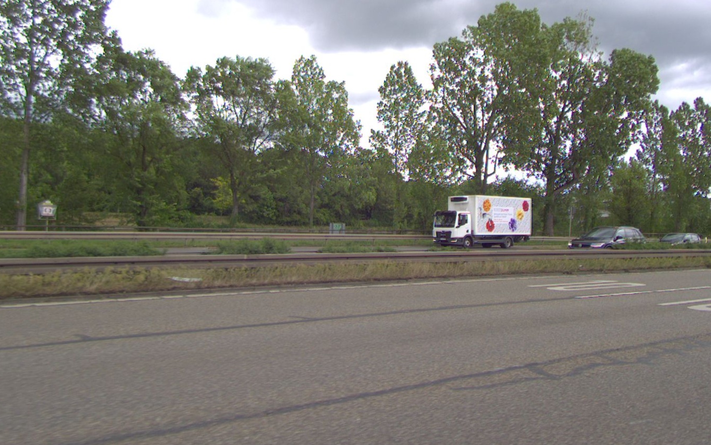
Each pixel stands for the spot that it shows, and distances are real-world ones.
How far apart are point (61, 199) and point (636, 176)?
66.7 m

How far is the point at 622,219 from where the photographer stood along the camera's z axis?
7124cm

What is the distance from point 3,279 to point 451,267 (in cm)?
1078

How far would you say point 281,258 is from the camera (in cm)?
1251

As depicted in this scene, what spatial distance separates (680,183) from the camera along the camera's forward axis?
7229 cm

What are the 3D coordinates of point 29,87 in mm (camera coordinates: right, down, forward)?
(-18374, -7308, 28561)

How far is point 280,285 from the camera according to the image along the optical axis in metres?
11.5

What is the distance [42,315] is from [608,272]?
1599 cm

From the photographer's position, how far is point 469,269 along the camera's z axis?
15233 millimetres

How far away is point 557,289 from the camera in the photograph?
11804 millimetres

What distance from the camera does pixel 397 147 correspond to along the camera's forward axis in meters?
44.6

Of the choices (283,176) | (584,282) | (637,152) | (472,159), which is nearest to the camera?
(584,282)

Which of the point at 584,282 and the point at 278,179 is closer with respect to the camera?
the point at 584,282

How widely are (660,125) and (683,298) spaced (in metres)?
71.5

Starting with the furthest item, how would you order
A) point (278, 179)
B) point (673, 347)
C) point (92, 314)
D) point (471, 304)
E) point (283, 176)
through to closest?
1. point (278, 179)
2. point (283, 176)
3. point (471, 304)
4. point (92, 314)
5. point (673, 347)

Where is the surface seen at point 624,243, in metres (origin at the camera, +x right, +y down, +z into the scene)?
(10.50, 0.79, 20.70)

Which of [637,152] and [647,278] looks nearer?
[647,278]

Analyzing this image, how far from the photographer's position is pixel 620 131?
179 ft

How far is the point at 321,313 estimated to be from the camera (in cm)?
804

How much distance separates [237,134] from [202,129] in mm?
2354

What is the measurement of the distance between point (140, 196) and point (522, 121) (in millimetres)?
32393

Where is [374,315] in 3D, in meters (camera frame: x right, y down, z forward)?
(0.28, 1.38, 7.98)

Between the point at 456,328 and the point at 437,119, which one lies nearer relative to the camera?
the point at 456,328
